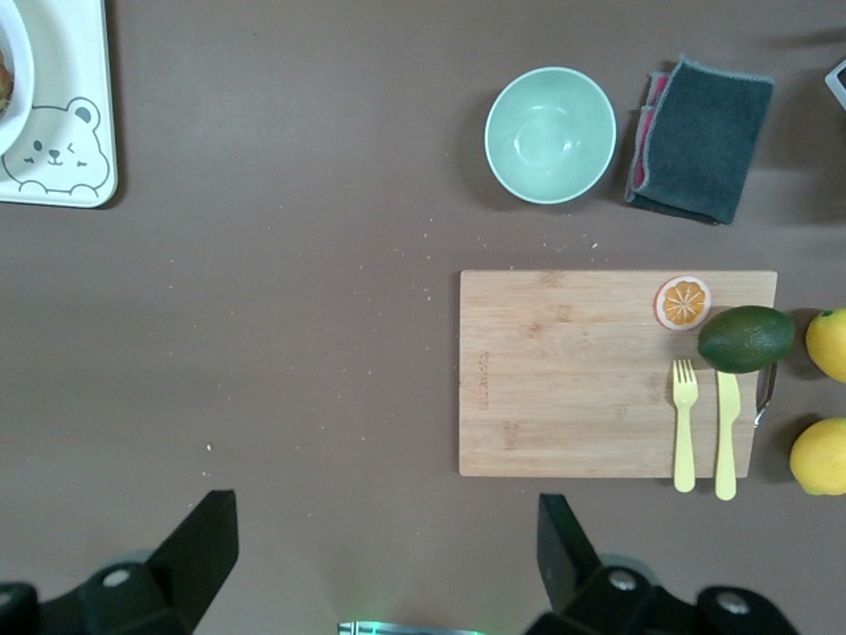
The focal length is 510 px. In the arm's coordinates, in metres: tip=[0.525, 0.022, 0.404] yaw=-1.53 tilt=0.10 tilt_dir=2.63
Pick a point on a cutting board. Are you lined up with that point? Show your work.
Cutting board: pixel (582, 377)
Going straight down, the gripper lands at: (432, 299)
Error right in the picture ~ 0.164 m
Error up in the picture ~ -0.085 m
Picture right, in the arm's axes = (cos(yaw), sin(yaw)) = (cos(-1.53), sin(-1.53)) = (0.041, -0.999)
Picture up, in the arm's axes = (-sin(yaw), cos(yaw)) = (0.999, 0.041)
Move = error right * picture right + error up * picture up = 0.164 * (0.041, -0.999) + (-0.085) * (0.999, 0.041) = (-0.078, -0.167) m
Goal = tip + move = (0.525, 0.022) + (-0.078, -0.167) = (0.447, -0.145) m
Length of the move = sqrt((-0.078)**2 + (-0.167)**2) = 0.184 m
Lined up (within 0.02 m)? 0.184 >= 0.02, so no
